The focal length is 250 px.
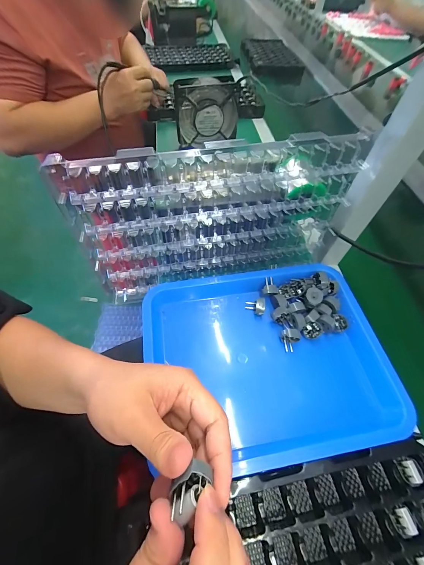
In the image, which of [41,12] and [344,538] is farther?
[41,12]

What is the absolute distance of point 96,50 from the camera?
62.8 centimetres

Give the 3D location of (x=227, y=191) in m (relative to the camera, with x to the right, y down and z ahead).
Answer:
(0.020, -0.114, 0.318)

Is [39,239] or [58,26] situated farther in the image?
[39,239]

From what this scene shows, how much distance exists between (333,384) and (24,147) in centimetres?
76.2

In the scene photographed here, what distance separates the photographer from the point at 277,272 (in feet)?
1.419

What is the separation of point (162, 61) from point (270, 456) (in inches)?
52.22

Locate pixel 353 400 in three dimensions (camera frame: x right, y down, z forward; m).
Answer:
(0.188, 0.157, 0.338)

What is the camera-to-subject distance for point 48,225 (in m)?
1.635

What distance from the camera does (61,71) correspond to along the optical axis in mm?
554

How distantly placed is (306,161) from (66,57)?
2.100ft

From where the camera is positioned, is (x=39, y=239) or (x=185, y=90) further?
(x=39, y=239)

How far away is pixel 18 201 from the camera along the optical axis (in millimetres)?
1661

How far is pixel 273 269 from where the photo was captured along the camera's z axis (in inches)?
17.02

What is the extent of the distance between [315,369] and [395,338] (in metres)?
0.497

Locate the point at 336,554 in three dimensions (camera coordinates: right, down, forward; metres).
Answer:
(0.124, 0.271, 0.252)

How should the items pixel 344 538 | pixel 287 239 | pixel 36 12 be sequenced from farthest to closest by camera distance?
pixel 36 12 → pixel 287 239 → pixel 344 538

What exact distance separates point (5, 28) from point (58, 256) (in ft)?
3.782

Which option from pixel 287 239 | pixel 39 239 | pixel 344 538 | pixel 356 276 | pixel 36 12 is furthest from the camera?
pixel 39 239

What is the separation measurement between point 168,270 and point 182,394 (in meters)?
0.229

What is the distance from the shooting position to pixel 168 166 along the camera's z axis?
278mm

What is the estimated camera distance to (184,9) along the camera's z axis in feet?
3.429

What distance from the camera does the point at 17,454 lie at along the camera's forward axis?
10.12 inches
